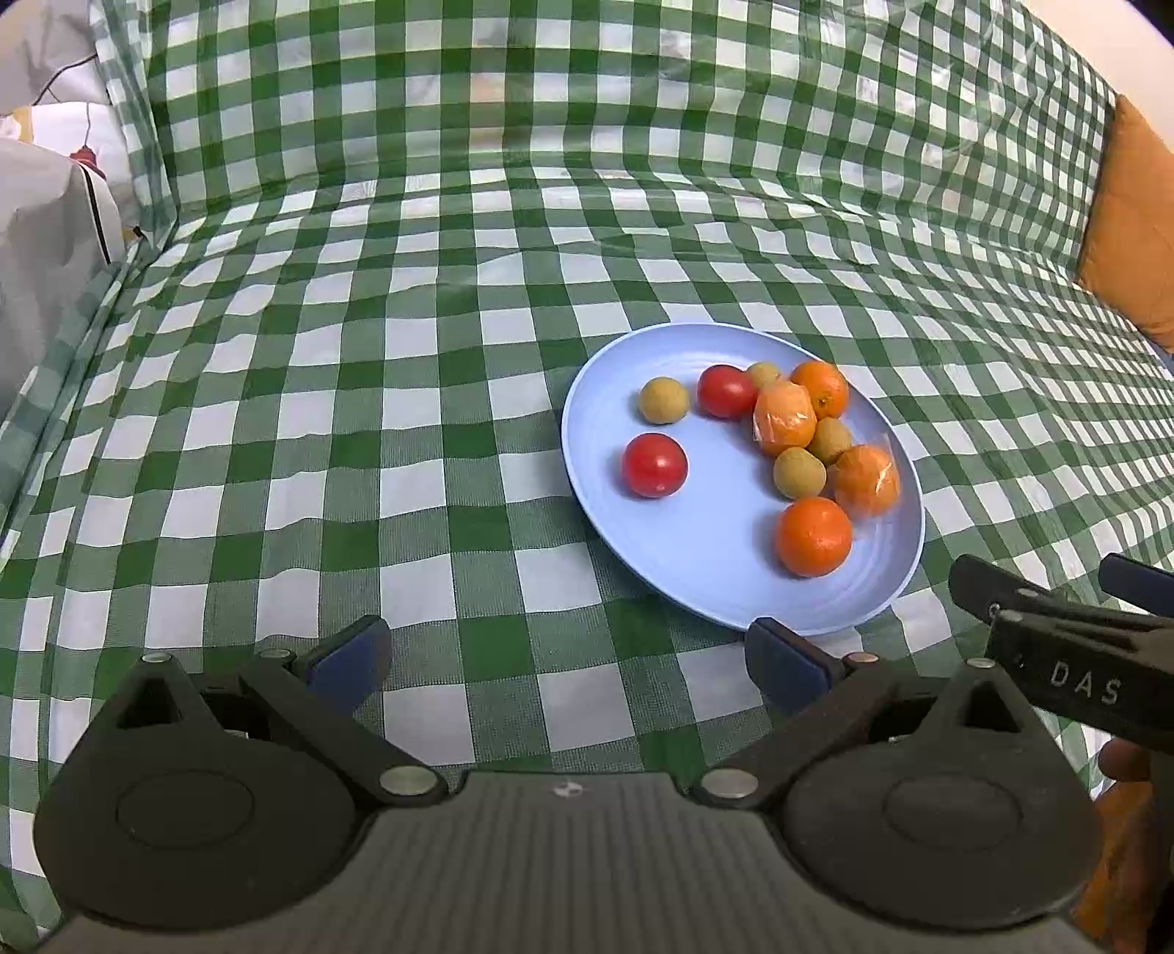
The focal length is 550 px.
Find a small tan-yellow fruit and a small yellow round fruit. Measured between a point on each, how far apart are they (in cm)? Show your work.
Small tan-yellow fruit: pixel (764, 372), depth ≈ 29.6 cm
Small yellow round fruit: pixel (662, 398), depth ≈ 27.6 cm
Offset across the image ≈ 6.7 cm
Depth offset = 29.6 − 27.6 = 2.0 cm
Straight-line distance = √(offset across the image² + depth offset²) = √(6.7² + 2.0²) = 7.0 cm
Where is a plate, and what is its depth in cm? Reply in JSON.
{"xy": [698, 544], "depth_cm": 24.8}
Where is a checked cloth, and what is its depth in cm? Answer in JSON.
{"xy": [295, 419], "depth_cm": 27.1}
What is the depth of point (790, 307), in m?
0.373
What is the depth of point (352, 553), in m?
0.229
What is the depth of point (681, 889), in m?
0.042
